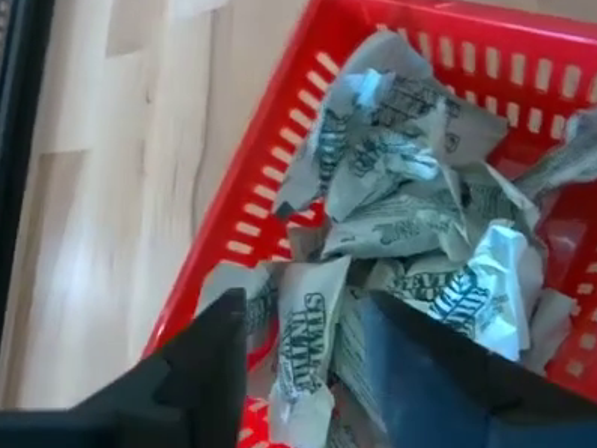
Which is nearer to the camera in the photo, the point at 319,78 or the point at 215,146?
the point at 319,78

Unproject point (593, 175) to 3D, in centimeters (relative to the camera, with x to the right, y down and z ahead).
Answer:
(7.9, -1.3, 13.6)

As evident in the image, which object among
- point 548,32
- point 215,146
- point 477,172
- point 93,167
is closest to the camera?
point 548,32

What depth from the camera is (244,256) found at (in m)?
0.169

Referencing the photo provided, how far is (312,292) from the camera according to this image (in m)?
0.155

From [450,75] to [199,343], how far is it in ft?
0.404

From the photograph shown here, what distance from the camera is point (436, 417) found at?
2.89 inches

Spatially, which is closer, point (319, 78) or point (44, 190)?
point (319, 78)

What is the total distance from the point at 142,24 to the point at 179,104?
0.200 feet

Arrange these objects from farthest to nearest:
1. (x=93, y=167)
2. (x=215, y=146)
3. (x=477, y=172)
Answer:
(x=93, y=167)
(x=215, y=146)
(x=477, y=172)

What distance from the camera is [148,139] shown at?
9.73 inches

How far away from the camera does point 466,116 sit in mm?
161

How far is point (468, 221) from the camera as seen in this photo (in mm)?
143

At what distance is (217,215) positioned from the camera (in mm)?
154

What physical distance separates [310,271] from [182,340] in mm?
83

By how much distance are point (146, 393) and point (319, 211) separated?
12.2cm

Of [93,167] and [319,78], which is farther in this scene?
[93,167]

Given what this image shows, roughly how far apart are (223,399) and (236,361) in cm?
1.0

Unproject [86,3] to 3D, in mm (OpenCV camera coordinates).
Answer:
(-130, -135, 287)

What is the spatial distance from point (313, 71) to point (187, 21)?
124mm

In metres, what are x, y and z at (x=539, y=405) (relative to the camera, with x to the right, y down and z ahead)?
(0.029, 0.022, 0.061)

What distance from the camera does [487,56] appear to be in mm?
142

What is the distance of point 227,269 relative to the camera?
0.156m
